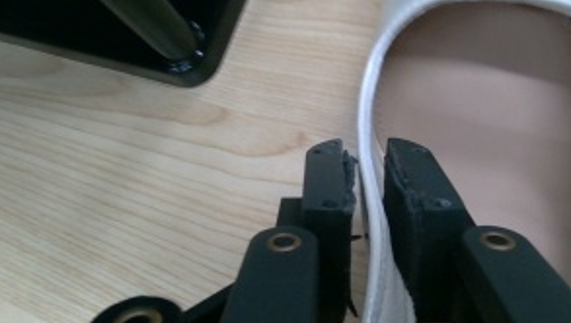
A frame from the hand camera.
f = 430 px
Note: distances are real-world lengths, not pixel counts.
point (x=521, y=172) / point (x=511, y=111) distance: 2.1 cm.
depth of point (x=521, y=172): 12.1 cm.
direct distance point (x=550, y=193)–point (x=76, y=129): 17.9 cm.
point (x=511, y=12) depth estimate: 13.3 cm.
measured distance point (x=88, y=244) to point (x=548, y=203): 16.1 cm.
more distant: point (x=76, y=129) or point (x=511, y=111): Point (x=76, y=129).
